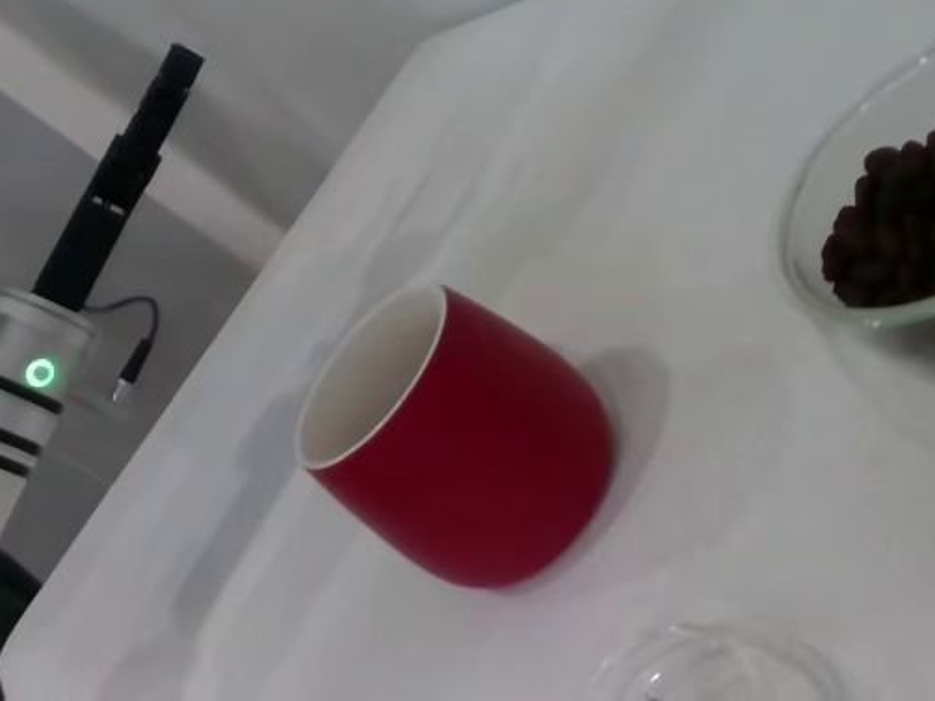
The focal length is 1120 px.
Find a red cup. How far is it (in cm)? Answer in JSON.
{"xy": [471, 452], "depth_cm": 34.3}
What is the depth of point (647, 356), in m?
0.401
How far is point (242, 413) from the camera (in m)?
0.700
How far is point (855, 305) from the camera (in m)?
0.244
